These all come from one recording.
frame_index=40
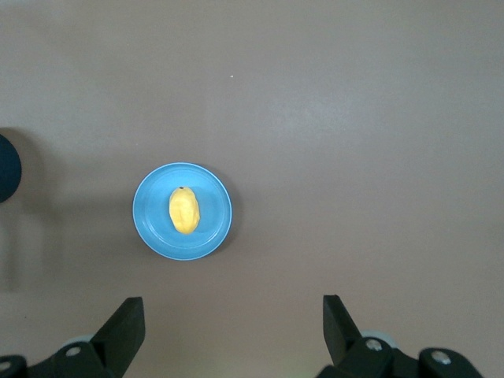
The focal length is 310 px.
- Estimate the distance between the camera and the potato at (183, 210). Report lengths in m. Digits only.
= 0.557
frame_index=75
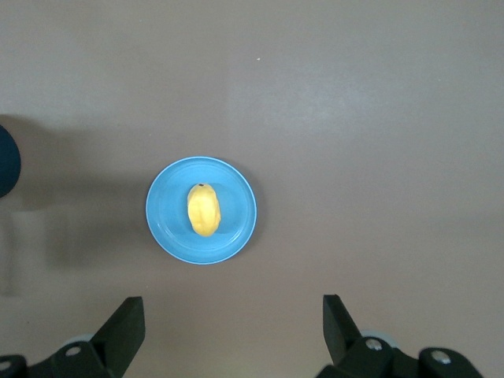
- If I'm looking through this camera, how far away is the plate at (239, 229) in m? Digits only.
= 0.557
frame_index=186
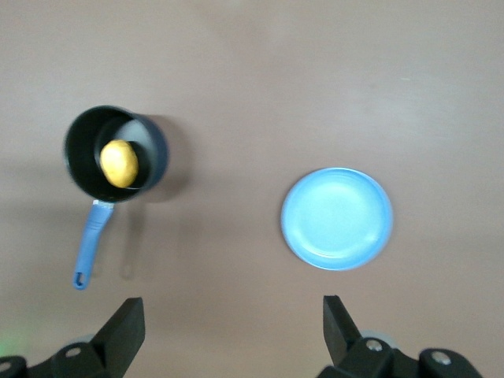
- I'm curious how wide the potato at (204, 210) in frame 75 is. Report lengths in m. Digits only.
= 0.053
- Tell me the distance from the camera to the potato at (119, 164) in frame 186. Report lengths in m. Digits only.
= 0.565
